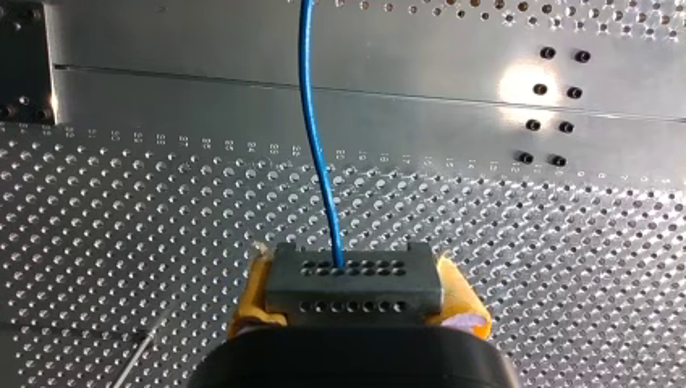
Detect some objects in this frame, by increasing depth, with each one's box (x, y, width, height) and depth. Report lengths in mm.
1. black screw: [23, 10, 19, 13], 394 mm
2. black metal plate: [0, 2, 55, 122], 409 mm
3. black screw: [574, 50, 17, 13], 410 mm
4. black screw: [0, 105, 18, 15], 417 mm
5. black screw: [566, 87, 16, 12], 418 mm
6. black screw: [36, 107, 17, 14], 420 mm
7. thin metal rod: [110, 302, 66, 86], 494 mm

